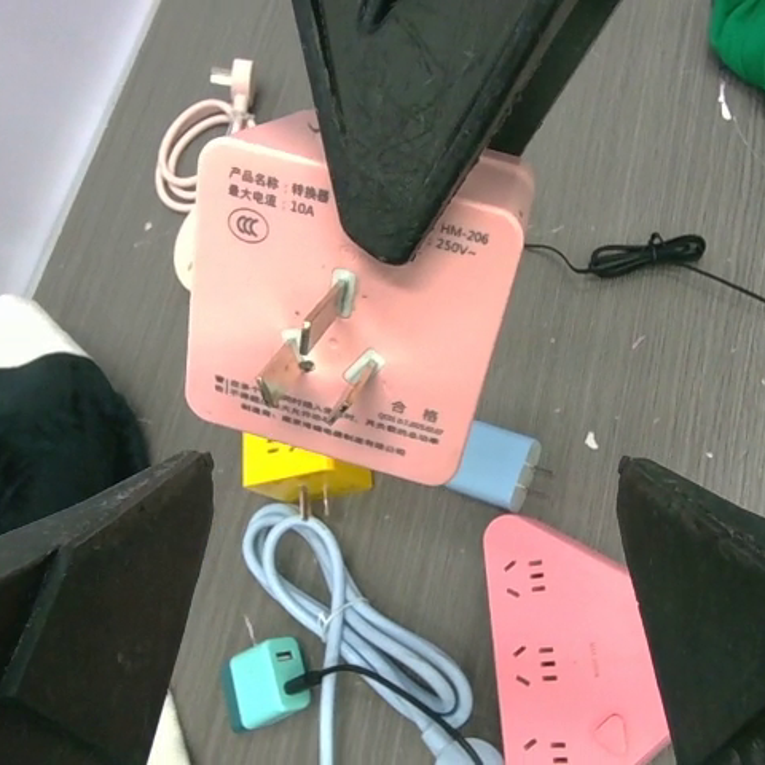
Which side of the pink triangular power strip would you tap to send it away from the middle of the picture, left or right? left
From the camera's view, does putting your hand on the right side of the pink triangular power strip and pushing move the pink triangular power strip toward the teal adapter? yes
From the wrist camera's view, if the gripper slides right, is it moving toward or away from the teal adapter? away from
